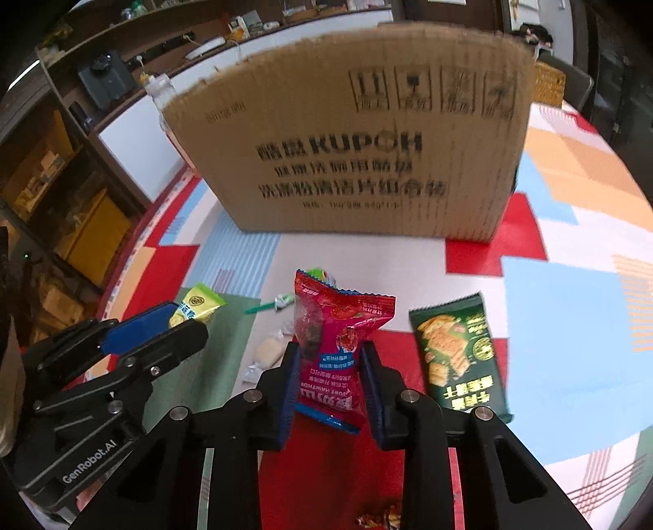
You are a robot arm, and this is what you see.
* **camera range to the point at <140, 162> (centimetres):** 69.1
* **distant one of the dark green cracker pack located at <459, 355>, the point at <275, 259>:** point at <275, 259>
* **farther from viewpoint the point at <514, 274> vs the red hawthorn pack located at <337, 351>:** point at <514, 274>
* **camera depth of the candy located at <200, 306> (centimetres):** 12.5
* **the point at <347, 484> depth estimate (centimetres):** 11.8
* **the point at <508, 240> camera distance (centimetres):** 17.0
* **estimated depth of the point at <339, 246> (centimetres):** 20.8
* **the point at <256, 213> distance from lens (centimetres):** 21.0
